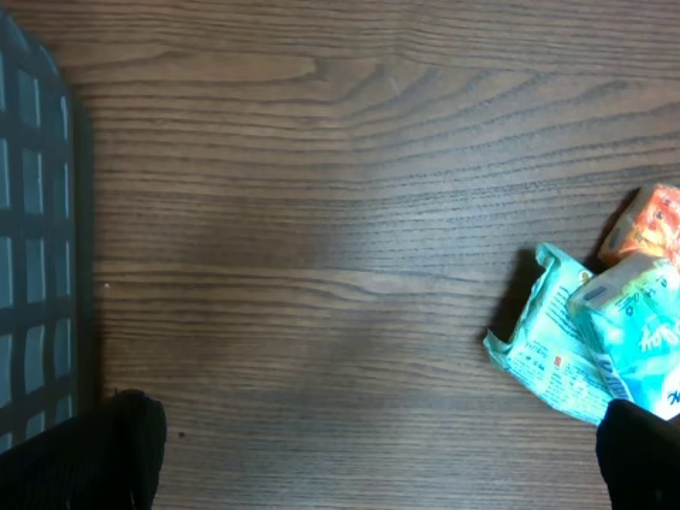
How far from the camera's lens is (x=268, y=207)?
0.270 m

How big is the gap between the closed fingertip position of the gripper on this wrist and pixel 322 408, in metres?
0.184

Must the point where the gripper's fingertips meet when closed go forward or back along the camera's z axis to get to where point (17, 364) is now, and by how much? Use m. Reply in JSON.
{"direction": "forward", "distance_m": 0.089}

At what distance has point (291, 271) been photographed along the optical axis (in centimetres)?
27.0

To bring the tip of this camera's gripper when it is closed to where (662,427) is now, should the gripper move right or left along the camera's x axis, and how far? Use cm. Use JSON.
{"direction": "right", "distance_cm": 4.8}

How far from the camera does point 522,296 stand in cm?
26.4

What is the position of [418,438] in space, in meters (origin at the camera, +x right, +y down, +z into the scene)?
(0.047, 0.108, 0.267)

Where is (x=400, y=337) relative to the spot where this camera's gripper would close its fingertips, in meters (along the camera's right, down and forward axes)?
(0.029, 0.014, 0.172)

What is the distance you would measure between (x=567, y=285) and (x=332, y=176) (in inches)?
5.57

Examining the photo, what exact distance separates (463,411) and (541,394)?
0.158 feet

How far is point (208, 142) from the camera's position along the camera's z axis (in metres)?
0.271

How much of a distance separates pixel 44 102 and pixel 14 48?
0.074ft

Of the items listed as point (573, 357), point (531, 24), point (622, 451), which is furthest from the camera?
point (531, 24)

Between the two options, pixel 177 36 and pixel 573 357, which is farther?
pixel 177 36

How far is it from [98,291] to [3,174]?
11.0 cm

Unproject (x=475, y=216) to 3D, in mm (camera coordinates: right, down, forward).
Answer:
(80, -23, 265)

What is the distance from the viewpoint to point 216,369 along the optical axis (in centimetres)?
27.1

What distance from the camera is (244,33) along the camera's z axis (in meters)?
0.271

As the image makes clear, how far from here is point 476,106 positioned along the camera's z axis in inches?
10.45

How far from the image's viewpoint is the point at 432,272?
0.266m

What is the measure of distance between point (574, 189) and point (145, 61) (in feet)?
0.857

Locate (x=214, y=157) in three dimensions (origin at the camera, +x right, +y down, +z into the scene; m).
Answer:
(-0.071, -0.056, 0.271)

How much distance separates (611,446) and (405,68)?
0.233 meters

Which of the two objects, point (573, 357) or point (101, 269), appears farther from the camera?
point (101, 269)

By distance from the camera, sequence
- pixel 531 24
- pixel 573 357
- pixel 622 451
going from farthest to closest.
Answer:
1. pixel 531 24
2. pixel 573 357
3. pixel 622 451

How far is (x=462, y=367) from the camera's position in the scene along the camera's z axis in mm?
266
